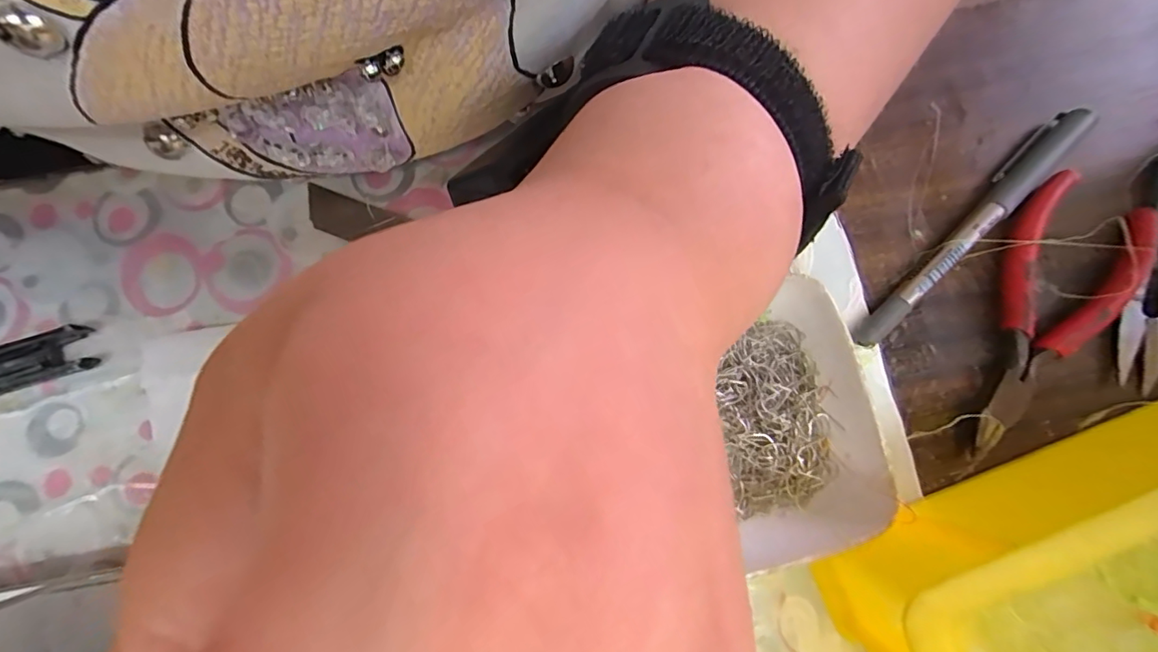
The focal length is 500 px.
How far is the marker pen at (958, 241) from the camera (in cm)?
20.4
